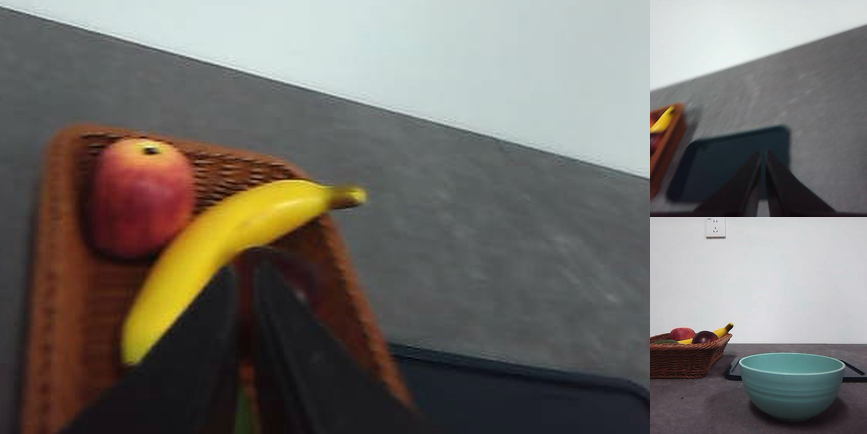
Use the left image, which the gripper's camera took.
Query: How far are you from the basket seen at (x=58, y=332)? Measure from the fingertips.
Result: 23.7 centimetres
